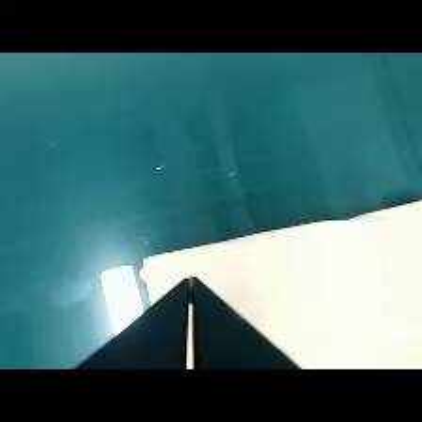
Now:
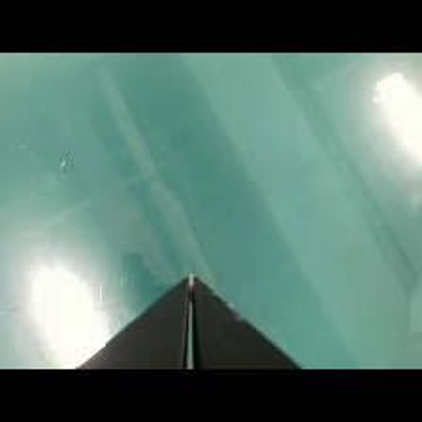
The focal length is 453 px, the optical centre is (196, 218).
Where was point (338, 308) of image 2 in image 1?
out of view
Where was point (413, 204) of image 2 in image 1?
out of view
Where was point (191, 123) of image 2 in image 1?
[362, 162]
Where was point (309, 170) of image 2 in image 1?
out of view
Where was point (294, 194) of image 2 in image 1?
out of view
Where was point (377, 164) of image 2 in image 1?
out of view
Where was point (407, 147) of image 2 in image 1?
out of view
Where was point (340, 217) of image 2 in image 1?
out of view
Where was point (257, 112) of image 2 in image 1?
out of view
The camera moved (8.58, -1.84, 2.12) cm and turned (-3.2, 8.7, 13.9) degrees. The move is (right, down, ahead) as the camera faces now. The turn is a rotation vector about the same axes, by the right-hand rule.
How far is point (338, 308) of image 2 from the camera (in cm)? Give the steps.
Same point in image 1: out of view, so can't triangulate
Depth: about 46.2 cm
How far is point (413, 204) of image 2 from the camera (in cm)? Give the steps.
Same point in image 1: out of view, so can't triangulate
Depth: about 48.8 cm
